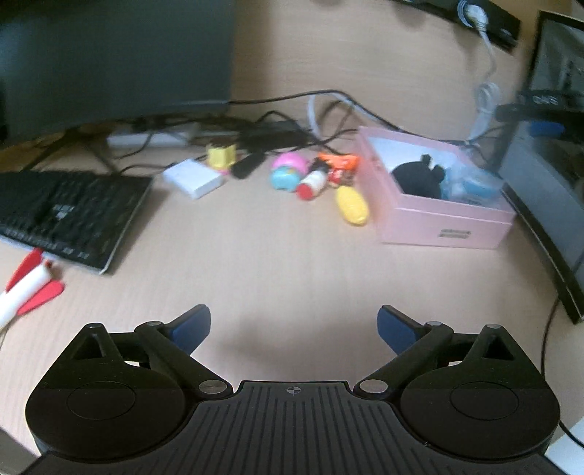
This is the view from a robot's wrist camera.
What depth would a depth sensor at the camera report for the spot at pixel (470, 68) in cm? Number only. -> 38
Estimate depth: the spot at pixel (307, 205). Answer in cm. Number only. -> 35
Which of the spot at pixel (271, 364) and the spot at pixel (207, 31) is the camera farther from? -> spot at pixel (207, 31)
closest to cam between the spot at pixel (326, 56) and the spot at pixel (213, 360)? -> spot at pixel (213, 360)
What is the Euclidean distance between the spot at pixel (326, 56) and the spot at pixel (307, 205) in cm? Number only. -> 28
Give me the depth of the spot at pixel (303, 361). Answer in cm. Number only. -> 20
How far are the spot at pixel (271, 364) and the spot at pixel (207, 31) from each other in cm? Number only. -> 38
